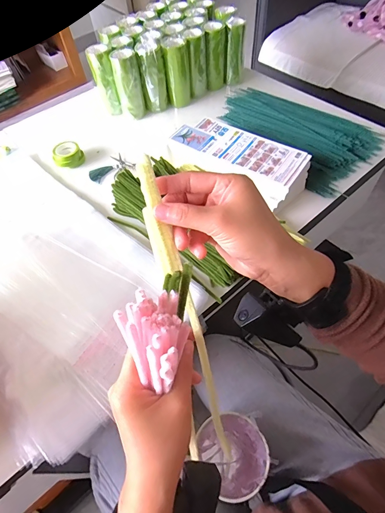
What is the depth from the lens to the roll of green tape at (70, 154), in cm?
73.4
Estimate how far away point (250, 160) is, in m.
0.645
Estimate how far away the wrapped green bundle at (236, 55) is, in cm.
86.2
